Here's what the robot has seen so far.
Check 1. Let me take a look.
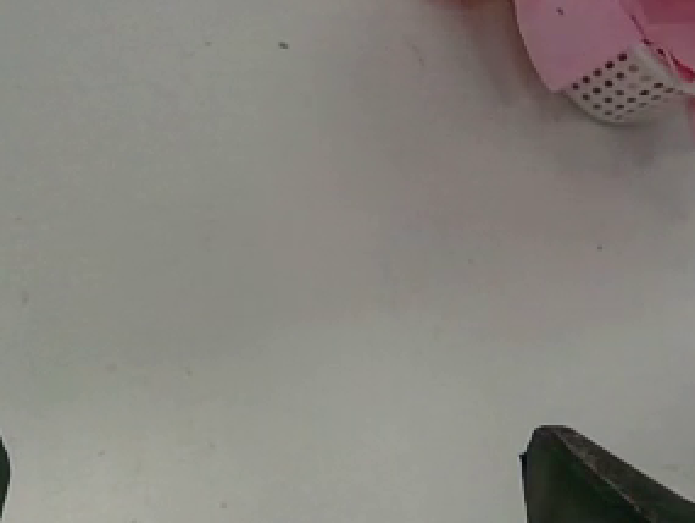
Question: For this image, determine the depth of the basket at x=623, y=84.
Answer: 715 mm.

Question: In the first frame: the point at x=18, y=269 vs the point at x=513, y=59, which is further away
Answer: The point at x=513, y=59.

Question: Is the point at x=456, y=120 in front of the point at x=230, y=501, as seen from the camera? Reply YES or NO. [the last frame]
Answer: NO.

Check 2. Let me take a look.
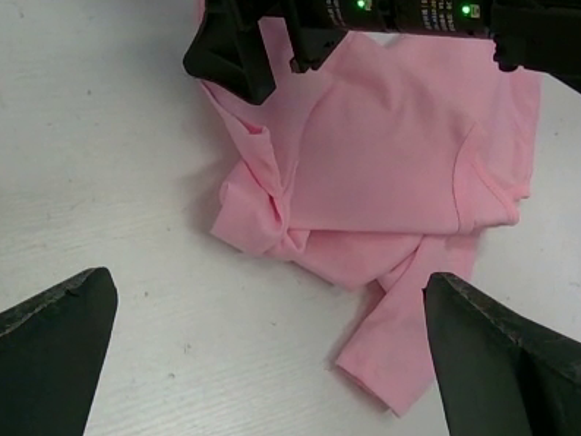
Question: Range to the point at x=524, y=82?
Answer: 605 mm.

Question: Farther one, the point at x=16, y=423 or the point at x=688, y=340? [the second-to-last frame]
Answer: The point at x=688, y=340.

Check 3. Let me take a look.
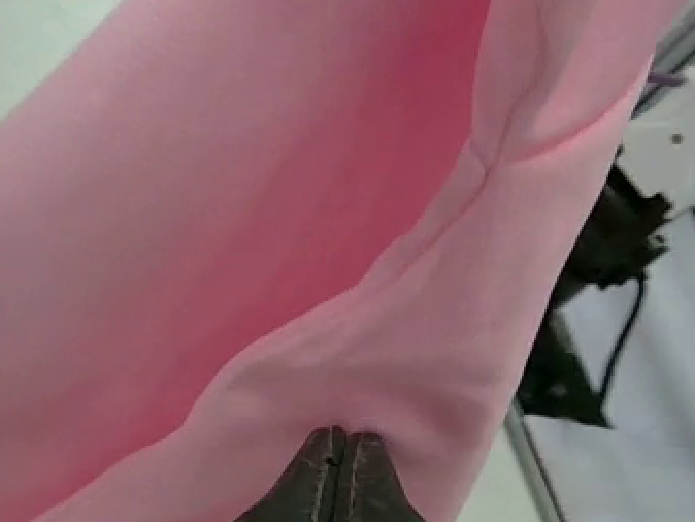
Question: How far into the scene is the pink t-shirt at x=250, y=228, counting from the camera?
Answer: 163 mm.

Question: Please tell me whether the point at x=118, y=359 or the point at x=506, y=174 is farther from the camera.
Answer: The point at x=118, y=359.

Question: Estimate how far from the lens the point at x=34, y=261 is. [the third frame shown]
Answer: 158 mm.

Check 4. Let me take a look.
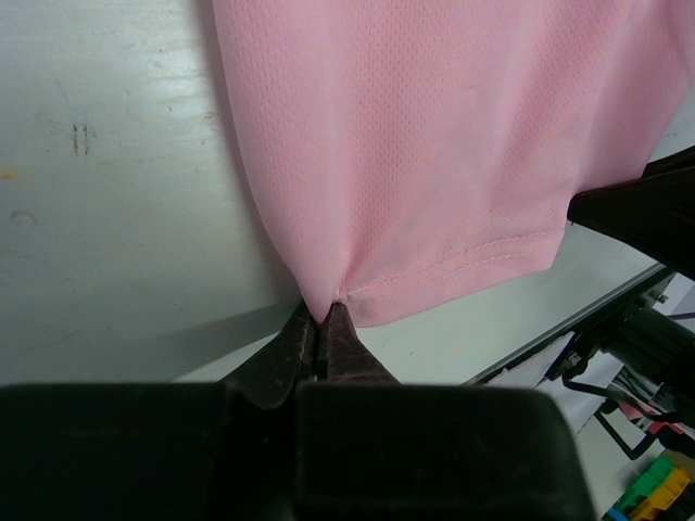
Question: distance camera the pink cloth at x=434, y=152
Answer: 136 mm.

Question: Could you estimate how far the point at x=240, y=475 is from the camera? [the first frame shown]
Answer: 471 mm.

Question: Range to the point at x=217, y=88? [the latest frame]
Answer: 92 mm.

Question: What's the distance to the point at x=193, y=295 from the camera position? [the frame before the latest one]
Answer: 167 mm.

